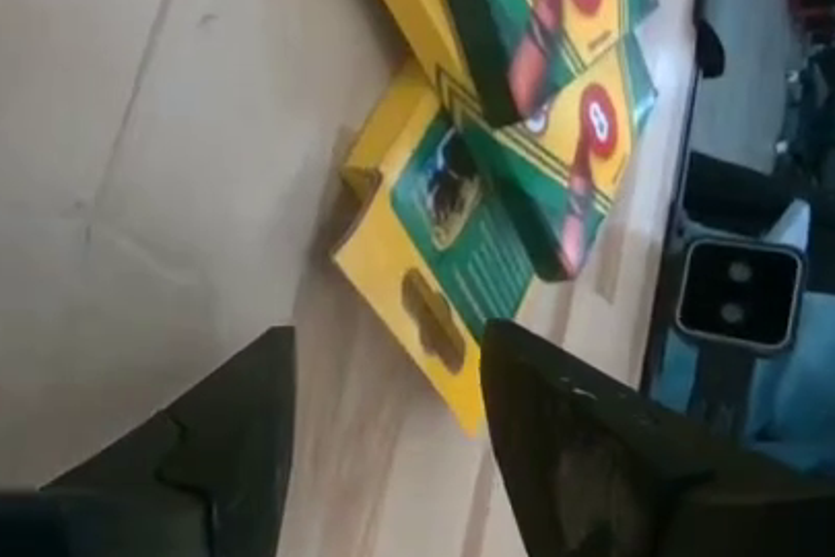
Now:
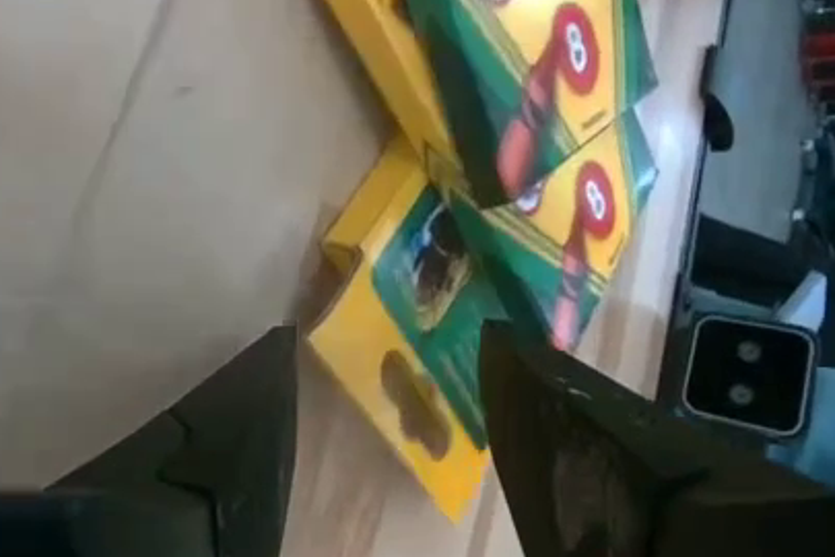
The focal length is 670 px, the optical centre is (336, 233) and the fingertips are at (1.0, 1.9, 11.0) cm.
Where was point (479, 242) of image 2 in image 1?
[490, 163]
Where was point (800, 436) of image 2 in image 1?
[787, 350]
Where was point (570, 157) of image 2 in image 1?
[576, 79]
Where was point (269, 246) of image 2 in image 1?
[290, 171]
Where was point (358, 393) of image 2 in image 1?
[380, 309]
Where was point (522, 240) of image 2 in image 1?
[531, 159]
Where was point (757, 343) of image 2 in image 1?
[748, 264]
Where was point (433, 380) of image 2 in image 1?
[449, 298]
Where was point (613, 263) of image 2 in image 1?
[616, 182]
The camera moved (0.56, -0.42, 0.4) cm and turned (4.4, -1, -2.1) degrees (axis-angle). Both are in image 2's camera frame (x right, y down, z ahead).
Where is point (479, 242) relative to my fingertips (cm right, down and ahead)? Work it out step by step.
Match in image 1: (490, 163)
Lens distortion: small
With the camera's turn undone = (490, 163) rotated by (-4.4, 1, 2.1) degrees = (503, 220)
Parallax in x = 503 − 479 = 24 px
Pixels from centre = 503 − 336 = 167 px
Depth = (focal length × move right − pixels from centre × move ahead) / parallax = (670 × 0.56 − 167 × 0.4) / 24 = (375.2 − 66.8) / 24 = 308.4 / 24 = 12.8 cm
Right of the camera = (x − centre x) × depth / focal length = (479 − 336) × 12.8 / 670 = 2.7 cm
Down from the camera = (y − centre y) × depth / focal length = (242 − 233) × 12.8 / 670 = 0.2 cm
From the fingertips = (right, down, depth) − fingertips = (2.7, 0.2, 12.8) − (1.0, 1.9, 11.0) = (1.7, -1.7, 1.8) cm
Between the fingers? no
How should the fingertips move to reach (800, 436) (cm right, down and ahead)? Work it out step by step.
Match in image 1: (787, 350)
Lens distortion: small, but the point shifts too little to triangulate reliably
Estimated depth ≈ 25.4 cm
Right of the camera ≈ 17.8 cm
Down from the camera ≈ 7.8 cm
From the fingertips = (right, down, depth) − fingertips = (17.8, 7.8, 25.4) − (1.0, 1.9, 11.0) = (16.8, 5.9, 14.4) cm
Between the fingers? no
